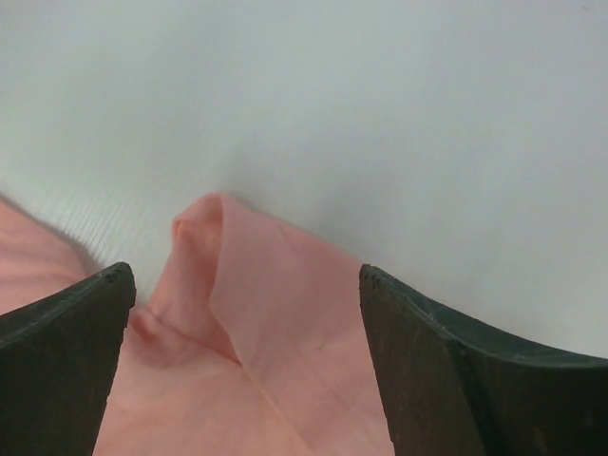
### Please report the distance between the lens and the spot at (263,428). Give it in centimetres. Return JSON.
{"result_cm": 19.4}

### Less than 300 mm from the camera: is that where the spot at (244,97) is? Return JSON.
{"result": true}

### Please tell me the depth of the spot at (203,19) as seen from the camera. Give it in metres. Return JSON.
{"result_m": 0.186}

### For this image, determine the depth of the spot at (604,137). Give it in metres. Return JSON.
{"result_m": 0.229}

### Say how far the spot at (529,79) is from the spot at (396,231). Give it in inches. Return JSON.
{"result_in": 4.2}

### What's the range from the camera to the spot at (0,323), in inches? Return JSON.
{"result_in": 3.3}

